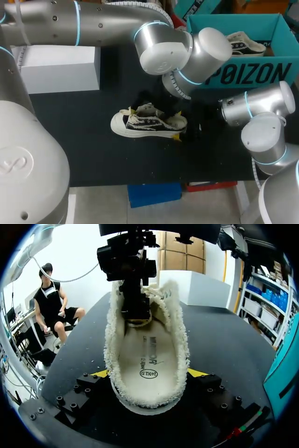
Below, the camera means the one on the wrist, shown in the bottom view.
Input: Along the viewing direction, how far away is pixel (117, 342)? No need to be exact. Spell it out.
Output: ninety-five millimetres
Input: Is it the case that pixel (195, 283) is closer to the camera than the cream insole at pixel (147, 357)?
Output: no
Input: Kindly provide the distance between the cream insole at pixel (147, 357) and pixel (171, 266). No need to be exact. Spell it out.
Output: one thousand four hundred seventy-nine millimetres
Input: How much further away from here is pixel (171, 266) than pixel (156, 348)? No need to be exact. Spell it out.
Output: one thousand twenty-one millimetres
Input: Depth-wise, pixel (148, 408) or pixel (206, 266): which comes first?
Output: pixel (148, 408)
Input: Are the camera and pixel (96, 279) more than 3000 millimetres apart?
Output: no
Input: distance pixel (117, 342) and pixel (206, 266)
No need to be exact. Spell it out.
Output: one thousand eight hundred eighty-one millimetres
